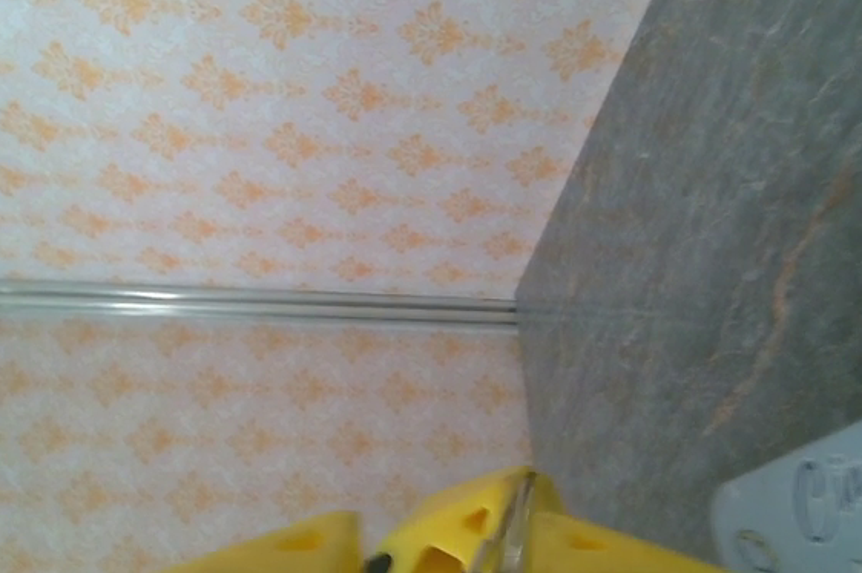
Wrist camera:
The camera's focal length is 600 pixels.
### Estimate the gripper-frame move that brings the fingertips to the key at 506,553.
1.3 cm right, 2.8 cm down and 2.3 cm forward in the gripper frame.

